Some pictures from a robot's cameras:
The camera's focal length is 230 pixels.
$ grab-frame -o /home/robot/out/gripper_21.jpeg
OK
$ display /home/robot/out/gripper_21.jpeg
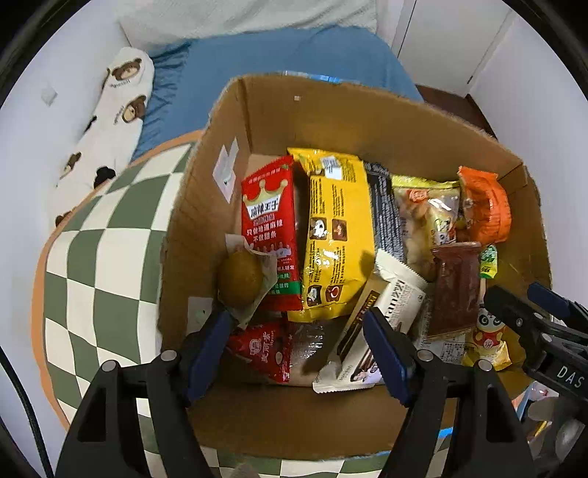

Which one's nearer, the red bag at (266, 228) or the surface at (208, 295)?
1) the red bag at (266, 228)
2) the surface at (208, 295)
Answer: 2
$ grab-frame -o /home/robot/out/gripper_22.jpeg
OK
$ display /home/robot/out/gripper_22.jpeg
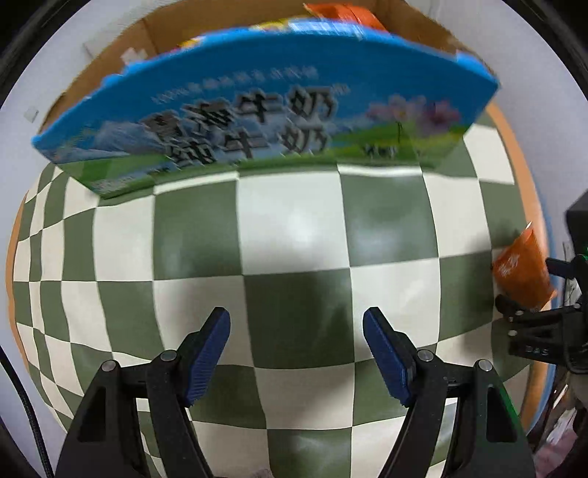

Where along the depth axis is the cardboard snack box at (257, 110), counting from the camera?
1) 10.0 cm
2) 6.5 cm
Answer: 1
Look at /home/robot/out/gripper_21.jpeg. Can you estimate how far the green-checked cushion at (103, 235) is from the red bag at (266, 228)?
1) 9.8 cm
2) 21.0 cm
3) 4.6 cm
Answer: 2
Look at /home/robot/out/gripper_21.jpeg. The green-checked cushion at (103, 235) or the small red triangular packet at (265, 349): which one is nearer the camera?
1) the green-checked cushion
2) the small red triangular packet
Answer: 2
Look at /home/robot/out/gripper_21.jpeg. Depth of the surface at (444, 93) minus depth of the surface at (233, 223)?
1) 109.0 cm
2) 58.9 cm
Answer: 1
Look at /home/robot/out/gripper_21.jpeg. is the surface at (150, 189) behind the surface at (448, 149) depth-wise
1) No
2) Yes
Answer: 2
